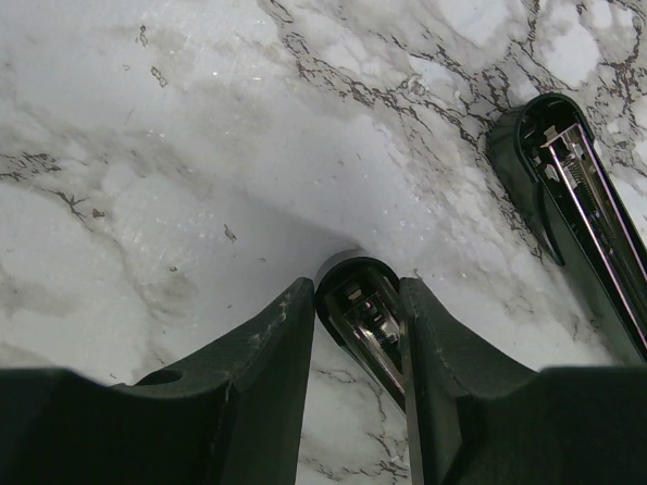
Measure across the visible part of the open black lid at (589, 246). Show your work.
Actual size ~ 3.2 cm
Endpoints: (556, 263), (634, 224)
Size in the image = sqrt((634 - 556)**2 + (263 - 224)**2) = 87 px
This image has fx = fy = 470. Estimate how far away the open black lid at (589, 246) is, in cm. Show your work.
Distance = focal length * actual size / size in the image = 470 * 3.2 / 87 = 17.3 cm
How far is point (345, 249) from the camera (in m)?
0.17
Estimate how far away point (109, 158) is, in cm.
14.7
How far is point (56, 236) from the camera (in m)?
0.15
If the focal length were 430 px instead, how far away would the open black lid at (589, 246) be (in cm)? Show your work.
Distance = focal length * actual size / size in the image = 430 * 3.2 / 87 = 15.8 cm
